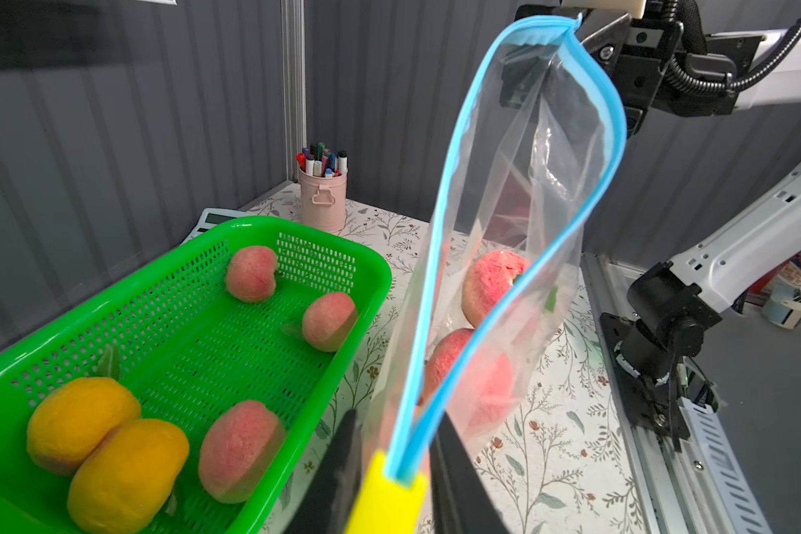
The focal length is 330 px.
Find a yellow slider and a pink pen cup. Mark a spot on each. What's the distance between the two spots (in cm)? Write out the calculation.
Yellow slider: at (385, 501), depth ≈ 6.8 cm
Pink pen cup: at (322, 195), depth ≈ 63.0 cm
Offset in the image plane ≈ 19.0 cm
Depth offset = 63.0 − 6.8 = 56.2 cm
Distance = √(offset in the image plane² + depth offset²) = √(19.0² + 56.2²) = 59.3 cm
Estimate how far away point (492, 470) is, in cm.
35.4
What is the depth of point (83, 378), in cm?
29.1
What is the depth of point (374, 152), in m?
0.804
